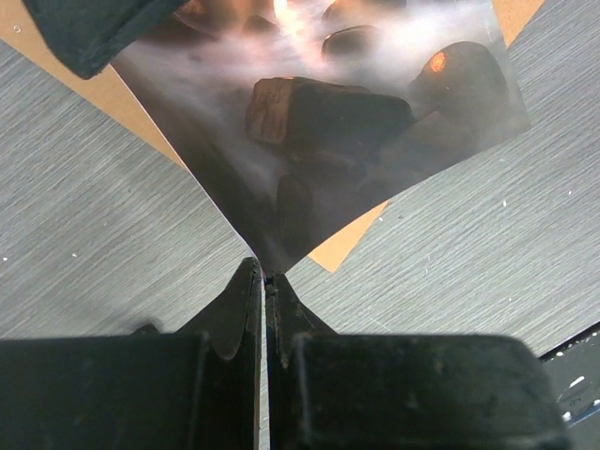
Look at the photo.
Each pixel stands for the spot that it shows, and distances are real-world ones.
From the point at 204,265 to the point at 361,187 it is 5.3in.
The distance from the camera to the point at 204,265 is 12.4in.
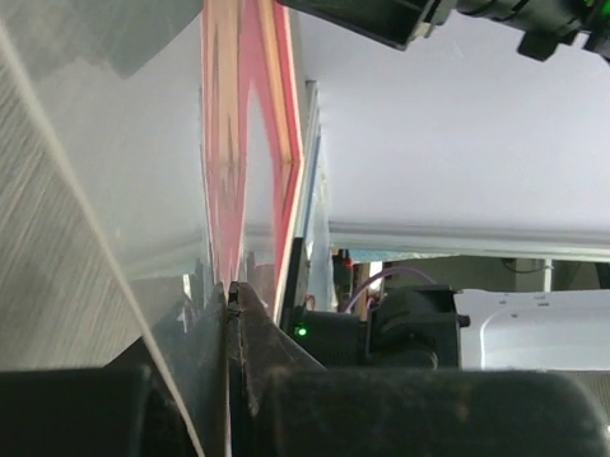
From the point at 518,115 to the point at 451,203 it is 6.8in.
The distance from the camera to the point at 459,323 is 18.4in.
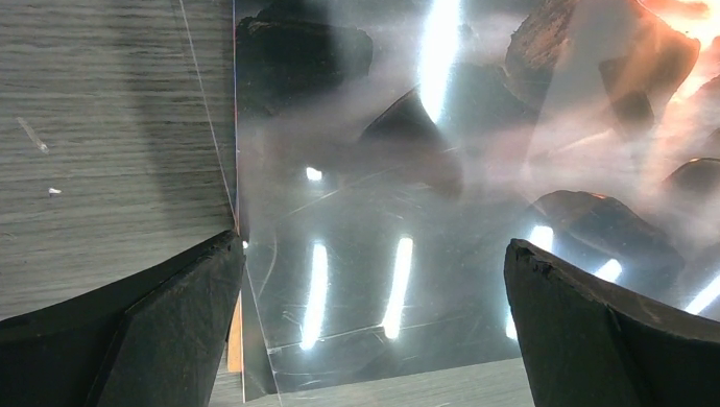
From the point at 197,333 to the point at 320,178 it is 2.3in.
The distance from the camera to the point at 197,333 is 4.7in.
